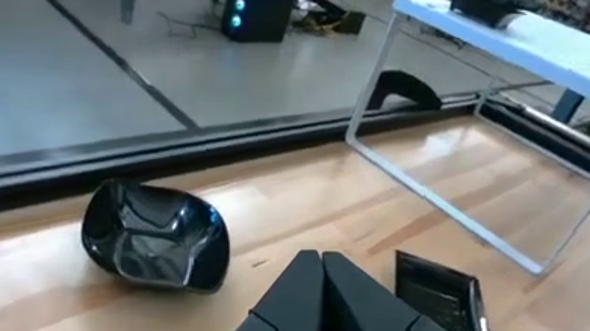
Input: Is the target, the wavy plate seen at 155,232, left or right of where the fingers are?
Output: Pretty sure it's left.
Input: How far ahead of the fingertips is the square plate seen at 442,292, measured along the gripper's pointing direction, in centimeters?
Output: Close to 20.0 centimeters.
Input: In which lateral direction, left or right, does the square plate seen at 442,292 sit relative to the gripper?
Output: From what I can see, right.
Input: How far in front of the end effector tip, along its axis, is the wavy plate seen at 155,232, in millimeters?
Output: That'd be 175 millimeters.
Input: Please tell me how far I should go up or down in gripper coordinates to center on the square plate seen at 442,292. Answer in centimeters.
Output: The gripper should go 12.6 centimeters down.
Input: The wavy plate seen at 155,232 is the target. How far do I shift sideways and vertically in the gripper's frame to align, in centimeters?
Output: Go 8.7 centimeters left and 6.8 centimeters down.
